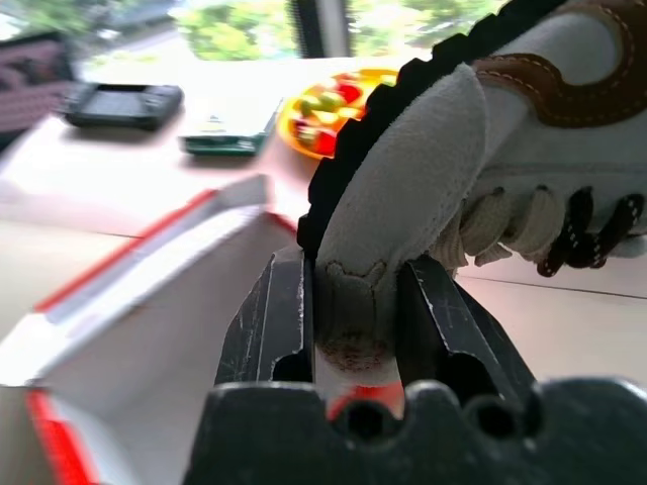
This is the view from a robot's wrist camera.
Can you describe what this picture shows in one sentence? A black gripper holds a light-coloured shoe with a black sole near an open red-and-white box, with a yellow-orange dish of colourful items and other objects on a table by a window.
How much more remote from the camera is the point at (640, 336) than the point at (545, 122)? 18 cm
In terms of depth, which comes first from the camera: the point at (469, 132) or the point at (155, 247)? The point at (469, 132)
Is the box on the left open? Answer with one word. Yes
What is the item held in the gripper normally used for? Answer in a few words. Wearing on a foot
